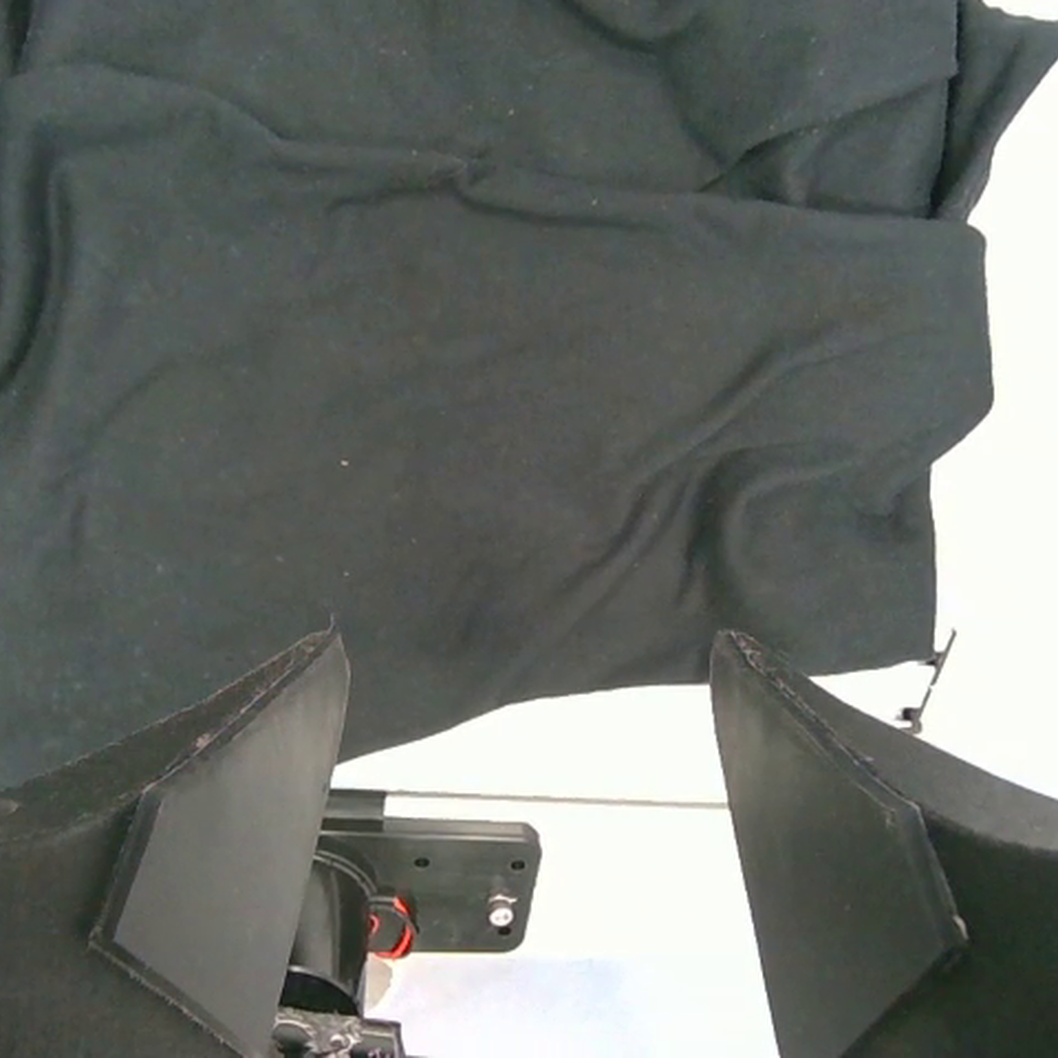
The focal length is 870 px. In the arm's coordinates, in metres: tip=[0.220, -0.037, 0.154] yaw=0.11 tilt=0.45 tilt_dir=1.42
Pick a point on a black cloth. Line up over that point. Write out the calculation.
Black cloth: at (424, 375)
Spot straight below the gripper: (480, 427)
Offset right in the picture ~ -0.016 m
Offset up in the picture ~ 0.016 m
Picture right, in the arm's axes = (cos(yaw), sin(yaw)) = (cos(0.11), sin(0.11)) = (0.994, 0.110)
Picture up, in the arm's axes = (-sin(yaw), cos(yaw)) = (-0.110, 0.994)
Move = offset right * picture right + offset up * picture up = -0.016 * (0.994, 0.110) + 0.016 * (-0.110, 0.994) = (-0.018, 0.014) m
New position = tip + move = (0.220, -0.037) + (-0.018, 0.014) = (0.202, -0.023) m
Distance to move = sqrt((-0.018)**2 + 0.014**2) = 0.023 m
Lined up before moving (within 0.02 m)? 0.023 >= 0.02, so no
